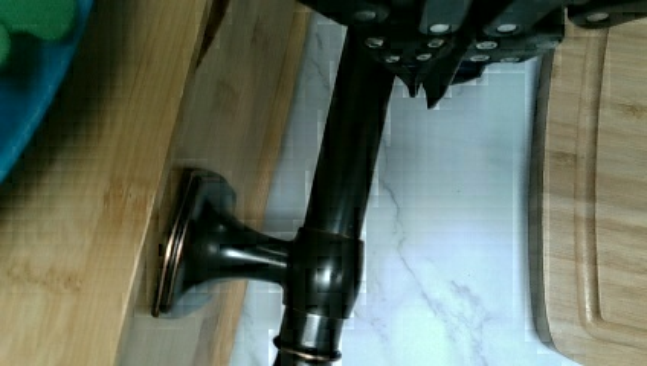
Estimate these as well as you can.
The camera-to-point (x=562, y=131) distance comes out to 24 centimetres.
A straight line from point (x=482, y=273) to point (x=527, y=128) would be 8 centimetres long.
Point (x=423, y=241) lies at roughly 26 centimetres from the camera.
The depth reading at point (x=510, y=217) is 26 centimetres.
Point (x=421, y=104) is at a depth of 27 centimetres.
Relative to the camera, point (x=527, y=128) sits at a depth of 26 centimetres.
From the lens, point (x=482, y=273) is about 25 centimetres away.
